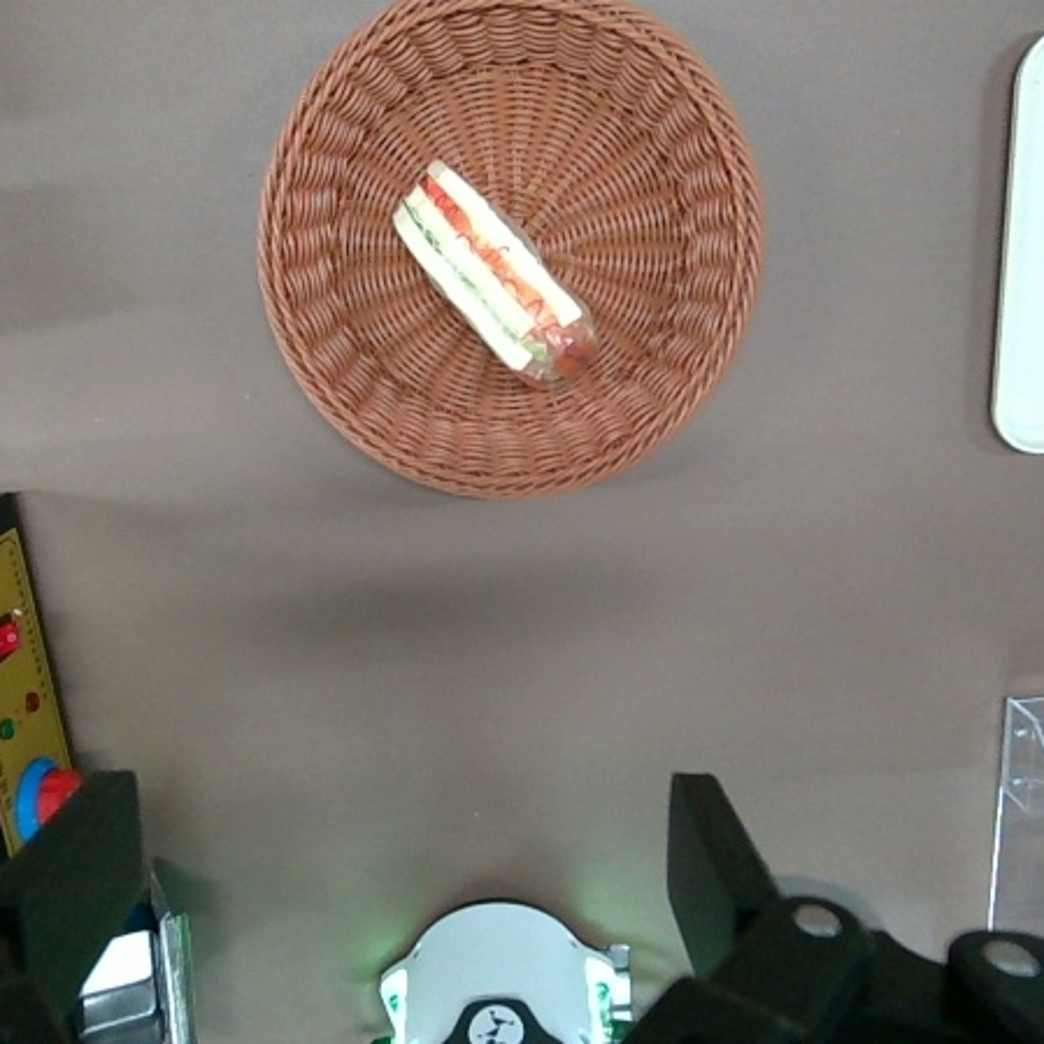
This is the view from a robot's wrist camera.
how wide is the sandwich, more than 2.1 centimetres? Yes or no?
Yes.

distance camera the sandwich
48 centimetres.

